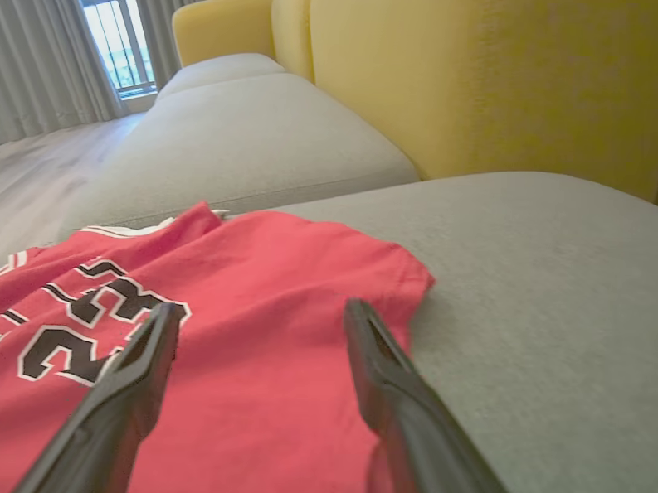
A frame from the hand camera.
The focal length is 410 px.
Q: Find the red cloth. Give the pixel, then the depth in millimeters.
A: (221, 297), 261 mm
